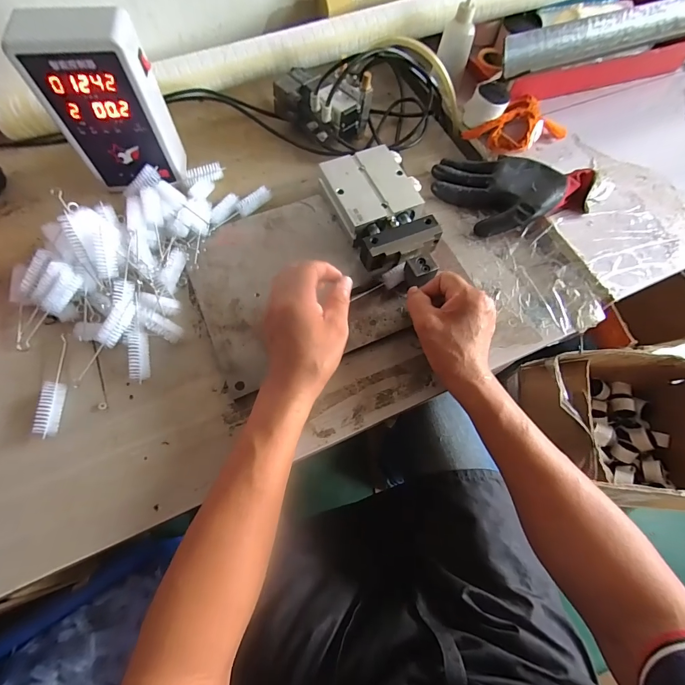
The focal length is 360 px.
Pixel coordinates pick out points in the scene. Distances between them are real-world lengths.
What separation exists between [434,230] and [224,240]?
10.31 inches

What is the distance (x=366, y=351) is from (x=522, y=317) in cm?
20.0

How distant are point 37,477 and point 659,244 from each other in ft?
2.545

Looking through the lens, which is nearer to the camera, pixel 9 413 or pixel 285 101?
pixel 9 413

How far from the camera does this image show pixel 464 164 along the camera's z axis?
1.681ft

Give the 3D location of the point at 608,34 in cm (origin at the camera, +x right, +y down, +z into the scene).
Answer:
(39.1, -45.1, 52.8)

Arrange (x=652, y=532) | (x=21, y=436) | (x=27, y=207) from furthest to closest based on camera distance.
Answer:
(x=652, y=532)
(x=27, y=207)
(x=21, y=436)

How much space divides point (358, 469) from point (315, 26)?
0.975 m

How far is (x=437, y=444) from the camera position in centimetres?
50.3

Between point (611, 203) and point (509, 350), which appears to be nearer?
point (509, 350)

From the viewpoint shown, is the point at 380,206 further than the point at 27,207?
No

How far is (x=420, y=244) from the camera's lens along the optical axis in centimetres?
41.7

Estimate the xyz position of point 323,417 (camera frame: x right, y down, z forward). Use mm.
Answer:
(-21, 81, 386)

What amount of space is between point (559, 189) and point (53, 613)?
1.235 m

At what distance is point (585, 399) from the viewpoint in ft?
2.606

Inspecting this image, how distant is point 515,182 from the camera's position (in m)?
0.488

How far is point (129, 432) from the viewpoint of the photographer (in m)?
0.373

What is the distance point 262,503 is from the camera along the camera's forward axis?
0.314 metres

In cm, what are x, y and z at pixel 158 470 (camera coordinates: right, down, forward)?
(-18.3, 12.8, 35.9)

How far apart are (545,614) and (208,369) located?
47.0 centimetres

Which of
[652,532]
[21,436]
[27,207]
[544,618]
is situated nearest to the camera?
[21,436]

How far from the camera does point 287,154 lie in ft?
1.818

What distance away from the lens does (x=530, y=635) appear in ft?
1.286
